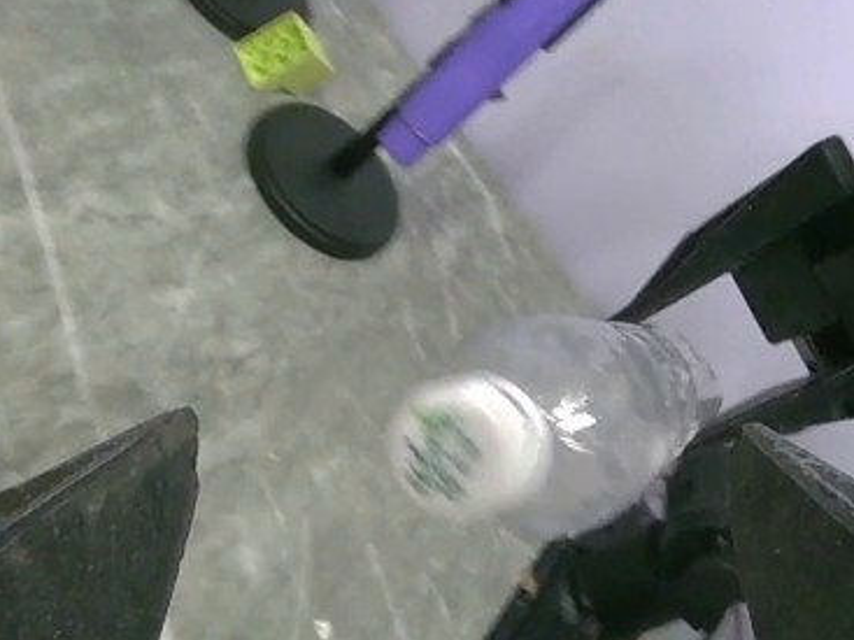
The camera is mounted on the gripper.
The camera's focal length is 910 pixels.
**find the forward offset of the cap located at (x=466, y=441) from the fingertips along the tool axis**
The fingertips would draw even with the cap located at (x=466, y=441) after a forward move of 30 mm.

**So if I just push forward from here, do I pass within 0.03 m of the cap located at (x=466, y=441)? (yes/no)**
No.

